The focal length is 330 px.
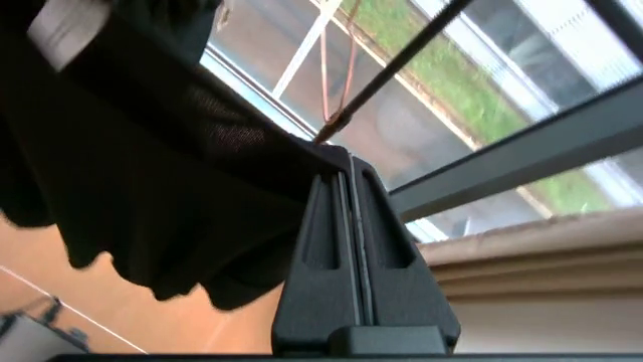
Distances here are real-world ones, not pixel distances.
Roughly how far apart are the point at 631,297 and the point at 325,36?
1.203 m

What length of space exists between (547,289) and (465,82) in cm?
67.9

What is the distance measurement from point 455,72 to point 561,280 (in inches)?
26.83

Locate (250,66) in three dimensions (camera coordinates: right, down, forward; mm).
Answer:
(-299, -496, 1417)

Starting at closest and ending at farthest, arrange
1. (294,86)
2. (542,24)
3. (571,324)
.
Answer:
(542,24) → (571,324) → (294,86)

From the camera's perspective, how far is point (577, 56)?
2.646ft

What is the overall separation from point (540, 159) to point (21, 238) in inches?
60.00

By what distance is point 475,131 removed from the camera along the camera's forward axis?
3.681ft

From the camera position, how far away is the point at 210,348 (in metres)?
1.109

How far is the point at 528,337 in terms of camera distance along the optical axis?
103.3cm

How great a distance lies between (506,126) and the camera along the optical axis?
1.052 meters

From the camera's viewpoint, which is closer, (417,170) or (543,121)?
(543,121)

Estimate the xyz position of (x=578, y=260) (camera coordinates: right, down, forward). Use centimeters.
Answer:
(69.9, 21.7, 86.4)

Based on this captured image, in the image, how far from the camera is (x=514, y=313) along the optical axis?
112.5 cm

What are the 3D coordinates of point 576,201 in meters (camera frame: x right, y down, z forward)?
(0.849, 0.070, 1.059)

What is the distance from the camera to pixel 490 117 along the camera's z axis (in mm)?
1056

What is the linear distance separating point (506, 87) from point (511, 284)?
62.1 centimetres

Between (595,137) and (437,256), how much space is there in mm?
626

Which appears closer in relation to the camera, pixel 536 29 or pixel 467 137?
pixel 536 29

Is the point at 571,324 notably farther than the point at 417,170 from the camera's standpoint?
No

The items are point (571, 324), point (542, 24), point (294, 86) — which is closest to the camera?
point (542, 24)

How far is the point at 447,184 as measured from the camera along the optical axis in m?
1.192

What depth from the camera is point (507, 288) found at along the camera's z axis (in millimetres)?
1065
